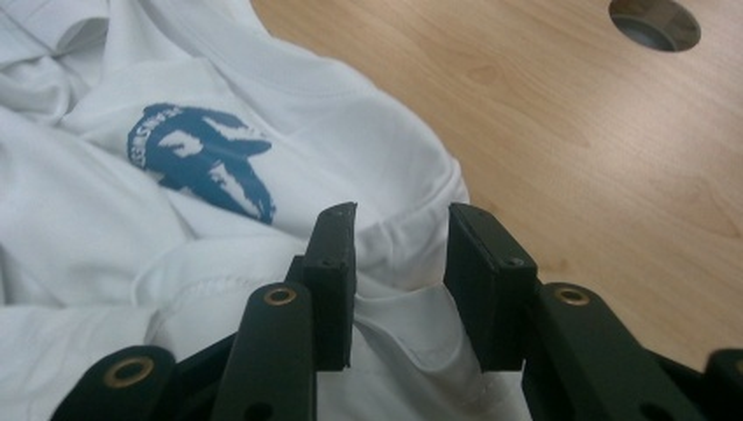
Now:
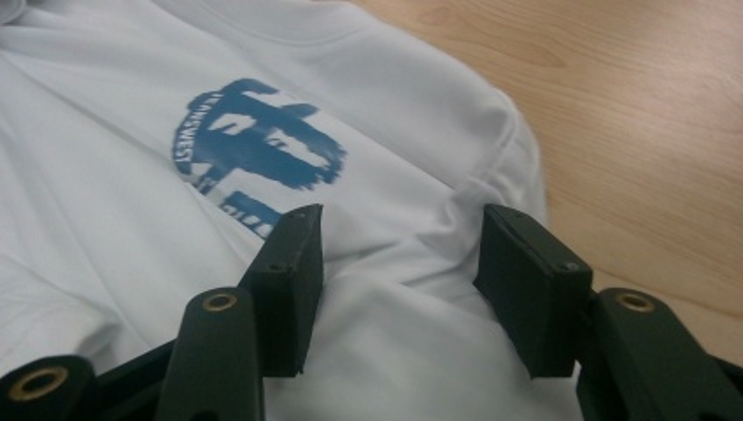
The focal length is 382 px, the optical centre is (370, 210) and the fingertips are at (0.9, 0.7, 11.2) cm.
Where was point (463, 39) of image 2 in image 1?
[506, 103]
